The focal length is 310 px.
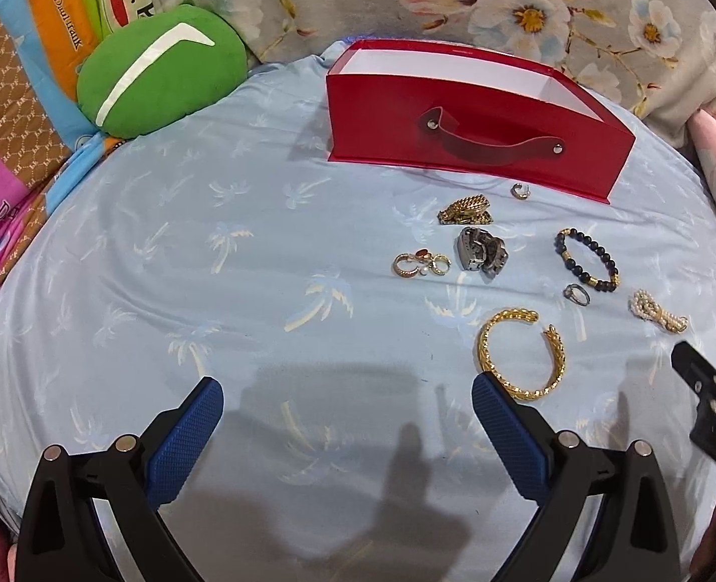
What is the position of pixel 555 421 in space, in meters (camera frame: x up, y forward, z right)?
(-0.075, 0.140, 0.115)

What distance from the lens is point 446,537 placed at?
110 mm

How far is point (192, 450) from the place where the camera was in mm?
79

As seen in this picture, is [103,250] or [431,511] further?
[103,250]

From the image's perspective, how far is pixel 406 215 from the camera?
241mm

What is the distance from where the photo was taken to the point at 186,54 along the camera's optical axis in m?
0.383

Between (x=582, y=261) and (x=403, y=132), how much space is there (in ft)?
0.649

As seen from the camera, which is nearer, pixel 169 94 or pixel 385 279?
pixel 385 279

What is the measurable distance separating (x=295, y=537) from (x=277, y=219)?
226 millimetres

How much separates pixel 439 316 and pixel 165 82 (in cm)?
59.2

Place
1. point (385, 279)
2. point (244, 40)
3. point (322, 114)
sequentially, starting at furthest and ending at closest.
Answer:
point (244, 40)
point (322, 114)
point (385, 279)

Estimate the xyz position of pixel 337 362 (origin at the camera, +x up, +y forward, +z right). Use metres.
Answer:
(-0.040, 0.170, -0.011)

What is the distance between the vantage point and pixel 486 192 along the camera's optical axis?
0.258 m

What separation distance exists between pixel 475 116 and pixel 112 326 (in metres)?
0.353

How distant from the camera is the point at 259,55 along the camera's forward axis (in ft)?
1.640

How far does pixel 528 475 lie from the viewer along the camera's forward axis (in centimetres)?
6.5

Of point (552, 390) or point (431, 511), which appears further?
point (552, 390)

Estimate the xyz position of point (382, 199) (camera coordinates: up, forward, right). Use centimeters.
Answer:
(7.7, 25.4, 2.1)

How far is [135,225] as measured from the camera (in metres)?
0.256

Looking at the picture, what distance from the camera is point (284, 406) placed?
6.12 inches

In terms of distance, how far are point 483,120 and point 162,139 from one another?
47.4 cm

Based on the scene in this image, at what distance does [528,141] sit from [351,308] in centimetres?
21.3

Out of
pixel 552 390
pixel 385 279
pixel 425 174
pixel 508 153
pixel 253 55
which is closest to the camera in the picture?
pixel 552 390
